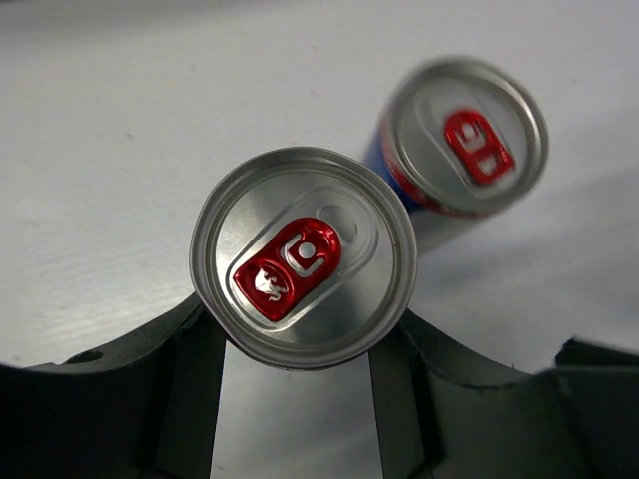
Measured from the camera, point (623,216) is 10.6 in away.
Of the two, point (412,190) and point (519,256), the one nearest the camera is point (412,190).
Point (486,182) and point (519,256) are 6.4 in apart.
